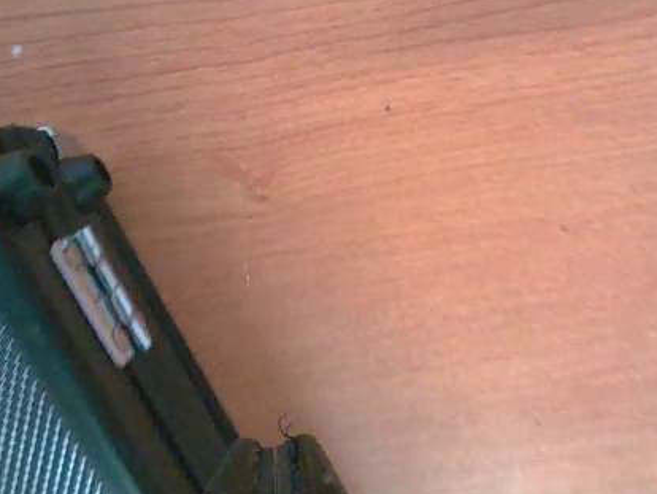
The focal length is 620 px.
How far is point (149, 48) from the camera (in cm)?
17.2
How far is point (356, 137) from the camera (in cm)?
17.0
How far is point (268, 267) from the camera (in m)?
0.18
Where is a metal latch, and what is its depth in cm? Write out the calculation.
Position in the image: (80, 256)
Opposite edges: (67, 235), (134, 351)
Size in the image = sqrt((134 - 67)^2 + (351 - 235)^2) = 134 px
True size ≈ 3.0 cm
Depth = focal length * true size / size in the image = 620 * 3.0 / 134 = 13.9 cm
